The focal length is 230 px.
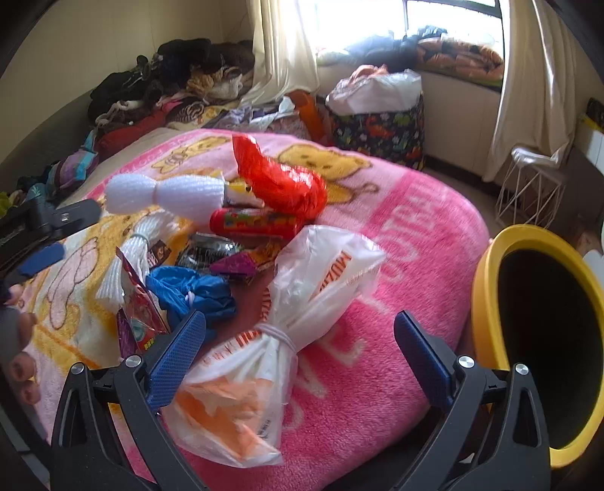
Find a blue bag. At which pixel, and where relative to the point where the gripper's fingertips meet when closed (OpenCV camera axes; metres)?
(196, 293), offset (-0.079, -0.002, 0.031)

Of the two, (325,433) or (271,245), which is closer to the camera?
(325,433)

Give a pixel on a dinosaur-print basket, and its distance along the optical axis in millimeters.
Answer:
[381,132], 956 millimeters

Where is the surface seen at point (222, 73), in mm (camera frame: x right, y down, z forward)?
(-549, -1232, 1224)

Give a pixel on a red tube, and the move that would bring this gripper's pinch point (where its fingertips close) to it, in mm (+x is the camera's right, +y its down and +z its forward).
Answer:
(253, 223), offset (-47, -60, 93)

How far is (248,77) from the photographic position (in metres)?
1.366

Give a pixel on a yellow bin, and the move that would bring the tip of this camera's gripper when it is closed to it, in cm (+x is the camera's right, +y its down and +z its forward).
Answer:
(487,302), offset (13.3, 0.3, -0.6)

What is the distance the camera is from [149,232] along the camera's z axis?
19.7 cm

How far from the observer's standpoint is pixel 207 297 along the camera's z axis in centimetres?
15.9

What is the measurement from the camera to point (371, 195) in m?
0.276

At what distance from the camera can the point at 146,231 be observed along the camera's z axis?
194mm

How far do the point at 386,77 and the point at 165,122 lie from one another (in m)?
1.408

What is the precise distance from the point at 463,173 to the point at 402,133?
572 millimetres

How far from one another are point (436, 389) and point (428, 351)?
1.7cm

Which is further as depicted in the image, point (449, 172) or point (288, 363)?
point (449, 172)

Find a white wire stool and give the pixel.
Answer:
(529, 185)

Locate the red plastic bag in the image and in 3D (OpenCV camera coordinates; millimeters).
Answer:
[279, 181], at (-15, -47, 161)

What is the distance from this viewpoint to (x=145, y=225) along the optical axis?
0.654 feet

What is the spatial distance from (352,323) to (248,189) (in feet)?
0.619

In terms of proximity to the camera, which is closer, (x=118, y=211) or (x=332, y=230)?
(x=332, y=230)

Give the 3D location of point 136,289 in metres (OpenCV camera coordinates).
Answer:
(-0.109, 0.027, 0.124)

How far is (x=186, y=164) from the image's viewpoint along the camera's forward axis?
442 millimetres

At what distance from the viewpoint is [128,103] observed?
3.260 feet
